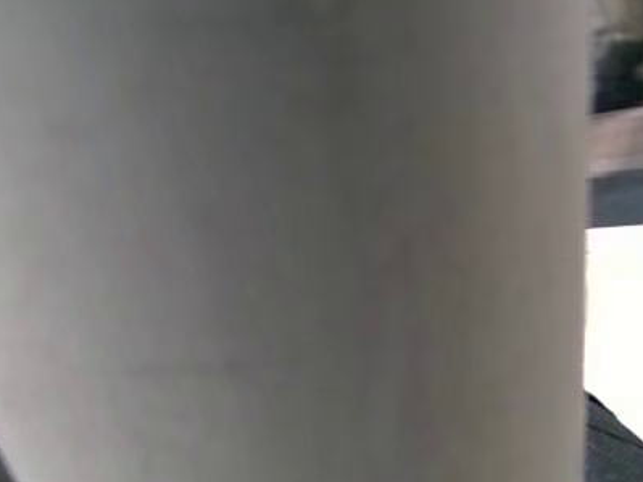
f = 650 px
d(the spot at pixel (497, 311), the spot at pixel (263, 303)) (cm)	1.9
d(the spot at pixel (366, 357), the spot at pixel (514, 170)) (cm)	1.8
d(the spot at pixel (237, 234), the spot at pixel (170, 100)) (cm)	1.0
